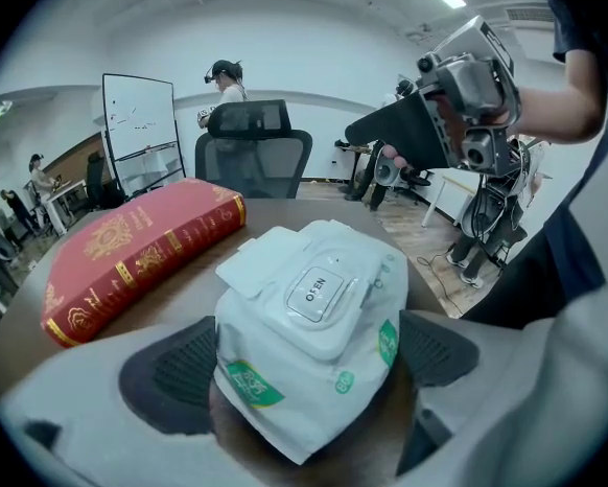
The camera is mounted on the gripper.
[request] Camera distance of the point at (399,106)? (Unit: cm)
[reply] 12
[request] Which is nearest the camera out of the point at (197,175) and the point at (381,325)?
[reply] point at (381,325)
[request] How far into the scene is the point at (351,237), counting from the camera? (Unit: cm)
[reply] 16
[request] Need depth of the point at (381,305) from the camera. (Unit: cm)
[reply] 11
